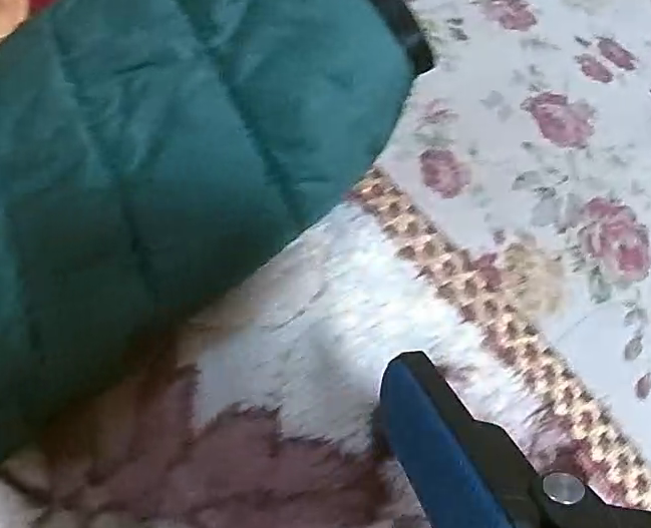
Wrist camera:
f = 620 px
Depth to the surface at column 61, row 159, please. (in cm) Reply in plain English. Roughly 18.9 centimeters.
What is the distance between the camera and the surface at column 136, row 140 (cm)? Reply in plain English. Somewhere near 18.0 centimeters.
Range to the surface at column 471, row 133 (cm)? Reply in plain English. It's roughly 21.9 centimeters from the lens.
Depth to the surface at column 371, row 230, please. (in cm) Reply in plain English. Estimated at 18.6 centimeters.
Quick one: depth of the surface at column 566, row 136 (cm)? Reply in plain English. Roughly 22.2 centimeters from the viewpoint.
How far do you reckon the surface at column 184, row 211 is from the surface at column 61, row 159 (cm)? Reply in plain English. I get 5.1 centimeters.
